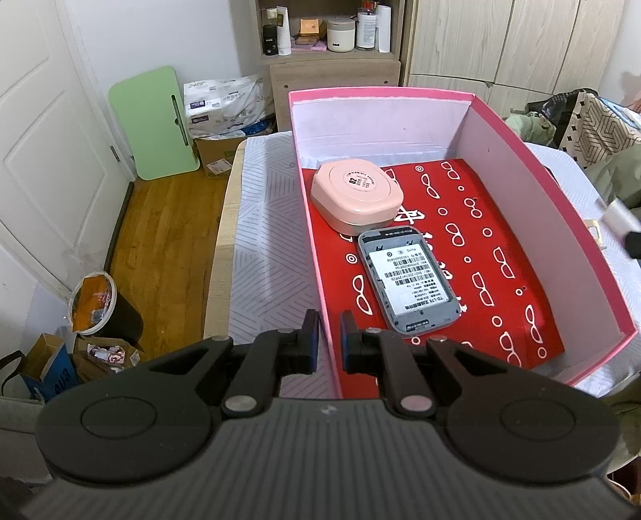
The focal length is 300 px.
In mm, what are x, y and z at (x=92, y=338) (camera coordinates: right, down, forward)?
(-774, 273, 775)

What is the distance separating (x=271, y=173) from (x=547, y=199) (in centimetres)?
29.8

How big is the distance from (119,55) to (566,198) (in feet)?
5.119

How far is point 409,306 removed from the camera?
214 millimetres

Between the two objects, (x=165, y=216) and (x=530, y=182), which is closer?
(x=530, y=182)

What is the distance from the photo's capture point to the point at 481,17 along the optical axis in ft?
2.135

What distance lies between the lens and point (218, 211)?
4.090 ft

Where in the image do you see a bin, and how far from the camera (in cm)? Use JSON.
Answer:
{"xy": [107, 312], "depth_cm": 75.2}

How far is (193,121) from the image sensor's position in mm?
1013

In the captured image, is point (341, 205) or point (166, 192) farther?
point (166, 192)

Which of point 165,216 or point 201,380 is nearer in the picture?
point 201,380

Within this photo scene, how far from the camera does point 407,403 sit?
0.061 meters

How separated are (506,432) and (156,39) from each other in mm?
1484

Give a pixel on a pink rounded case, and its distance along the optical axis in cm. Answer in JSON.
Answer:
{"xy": [356, 194], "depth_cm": 25.2}

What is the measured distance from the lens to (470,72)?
847mm

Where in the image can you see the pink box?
(316, 255)

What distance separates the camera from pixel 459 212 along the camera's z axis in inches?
10.66

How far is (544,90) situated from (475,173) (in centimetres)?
116.8

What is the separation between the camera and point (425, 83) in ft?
2.951

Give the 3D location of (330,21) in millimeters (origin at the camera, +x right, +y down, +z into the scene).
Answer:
(29, -815, 787)
